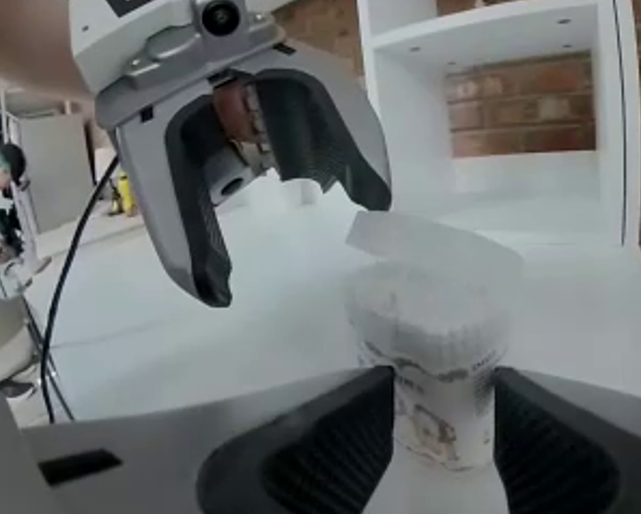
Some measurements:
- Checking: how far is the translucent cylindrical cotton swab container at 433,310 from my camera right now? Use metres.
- 0.10 m.
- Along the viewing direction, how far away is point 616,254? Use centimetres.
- 22 cm.
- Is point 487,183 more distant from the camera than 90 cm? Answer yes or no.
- No.
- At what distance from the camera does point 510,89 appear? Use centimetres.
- 49 cm.
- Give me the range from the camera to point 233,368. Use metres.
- 0.26 m.
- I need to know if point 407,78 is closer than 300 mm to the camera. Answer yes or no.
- No.
